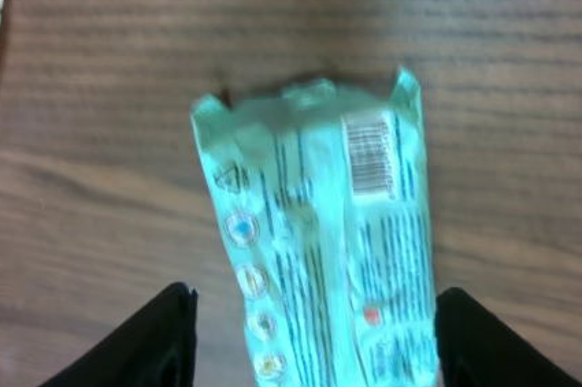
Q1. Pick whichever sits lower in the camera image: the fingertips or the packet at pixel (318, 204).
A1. the fingertips

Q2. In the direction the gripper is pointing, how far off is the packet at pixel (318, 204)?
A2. 5.1 cm

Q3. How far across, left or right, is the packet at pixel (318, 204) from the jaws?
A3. left 0.3 cm

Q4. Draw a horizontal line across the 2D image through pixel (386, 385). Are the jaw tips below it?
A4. no

